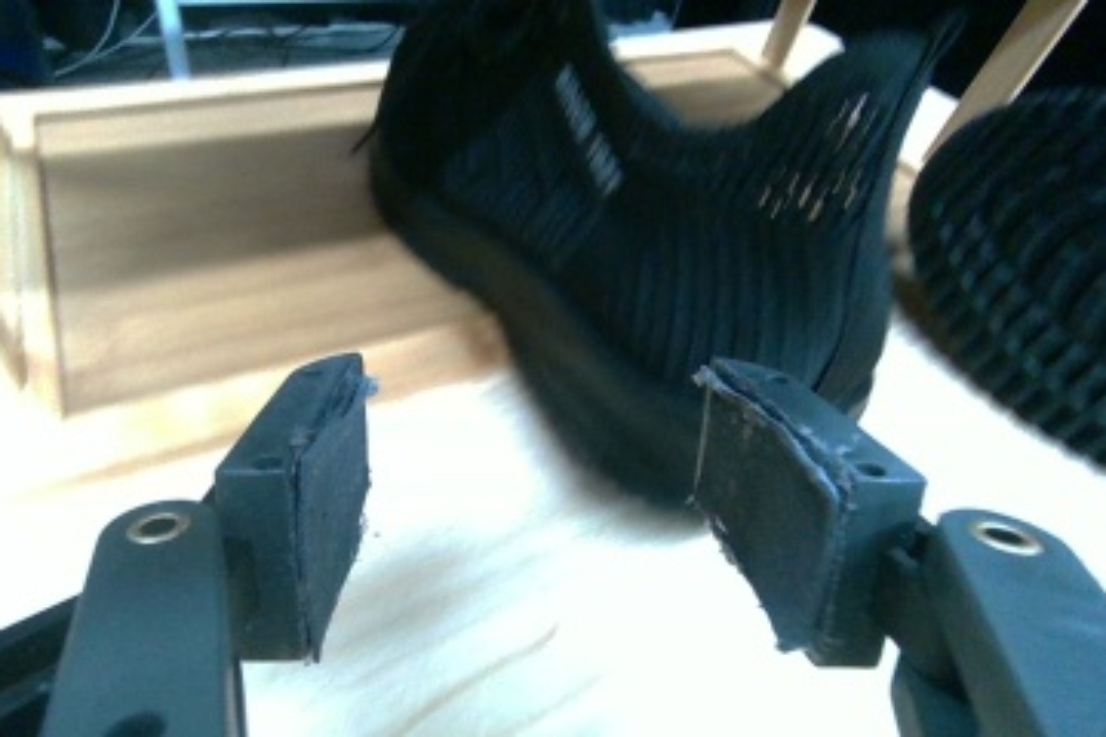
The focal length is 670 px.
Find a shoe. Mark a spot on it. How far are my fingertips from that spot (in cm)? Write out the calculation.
Where the fingertips would meet: at (527, 413), depth ≈ 11.4 cm
Shoe: at (1015, 201), depth ≈ 24.6 cm
Forward = object depth - fingertip depth = 24.6 - 11.4 = 13.2 cm
Right of the fingertips ≈ 19.3 cm
Down from the fingertips ≈ -7.0 cm
Distance = √(forward² + right² + down²) = √(13.2² + 19.3² + (-7.0)²) = 24.4 cm
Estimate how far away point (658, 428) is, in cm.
18.4
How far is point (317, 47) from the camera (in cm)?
179.6
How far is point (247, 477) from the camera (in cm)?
6.9
